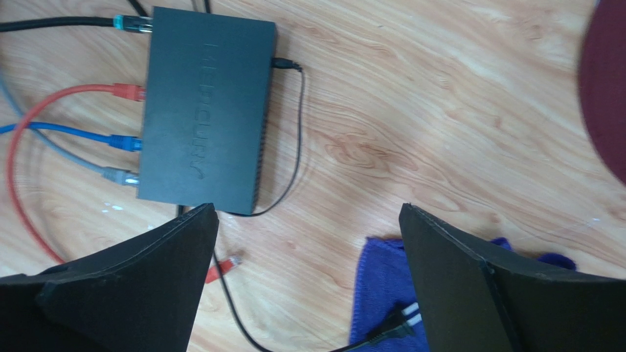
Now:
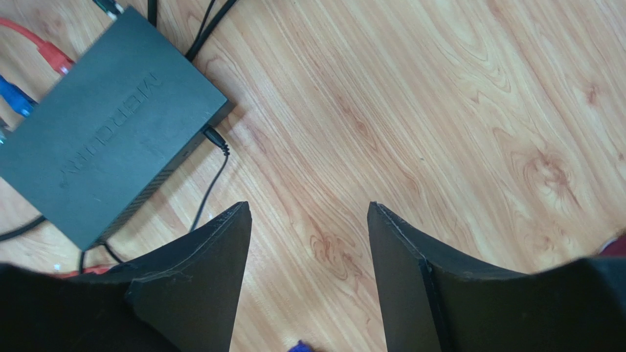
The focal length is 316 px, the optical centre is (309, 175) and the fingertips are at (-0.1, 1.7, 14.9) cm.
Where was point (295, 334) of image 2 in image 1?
[360, 234]
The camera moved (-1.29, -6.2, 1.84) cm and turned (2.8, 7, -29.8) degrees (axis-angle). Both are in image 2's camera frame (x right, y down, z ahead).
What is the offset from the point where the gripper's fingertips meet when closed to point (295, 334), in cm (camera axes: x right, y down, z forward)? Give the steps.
In image 1: (360, 234)
Lens distortion: small
With the camera's turn undone = (360, 234) rotated by (-2.8, -7, 29.8) degrees = (283, 257)
Disparity in y = 257 - 334 = -77 px
Pixels from centre = 257 - 175 = 82 px
Depth = (focal length * move down - pixels from centre * move ahead) / disparity = (316 * (-6.2) - 82 * 1.84) / (-77) = (-1959.2 - 150.88) / (-77) = -2110.08 / (-77) = 27.4 cm
Right of the camera = (x - centre x) * depth / focal length = (295 - 309) * 27.4 / 316 = -1.2 cm
Down from the camera = (y - centre y) * depth / focal length = (334 - 175) * 27.4 / 316 = 13.8 cm
Offset = (right, down, depth) - fingertips = (-1.2, 13.8, 27.4) - (-0.1, 1.7, 14.9) = (-1.1, 12.1, 12.5) cm
Between the fingers? no
